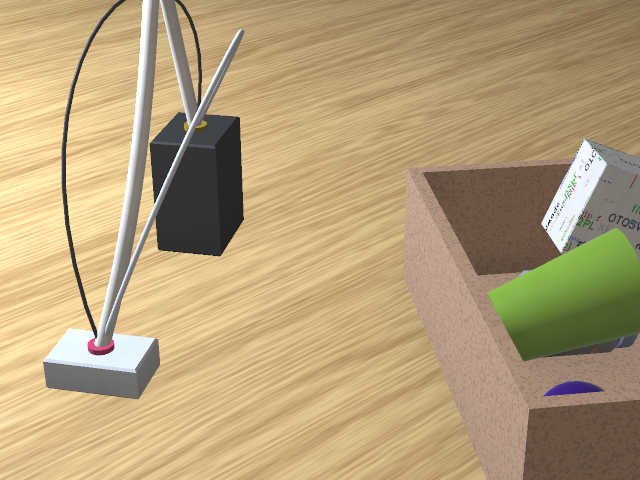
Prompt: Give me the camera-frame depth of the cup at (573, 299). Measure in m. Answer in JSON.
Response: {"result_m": 0.837}

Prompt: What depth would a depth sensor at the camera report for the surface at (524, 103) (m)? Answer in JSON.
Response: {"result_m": 1.598}

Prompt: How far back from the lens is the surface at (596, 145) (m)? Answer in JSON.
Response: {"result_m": 0.987}

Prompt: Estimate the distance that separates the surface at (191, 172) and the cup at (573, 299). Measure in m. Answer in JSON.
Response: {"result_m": 0.461}

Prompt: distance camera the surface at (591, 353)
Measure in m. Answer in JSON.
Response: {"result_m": 1.003}

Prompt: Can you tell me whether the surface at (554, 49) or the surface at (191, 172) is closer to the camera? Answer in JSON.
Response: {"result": "surface at (191, 172)"}

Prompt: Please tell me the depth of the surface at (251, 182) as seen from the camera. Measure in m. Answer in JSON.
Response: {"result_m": 1.361}

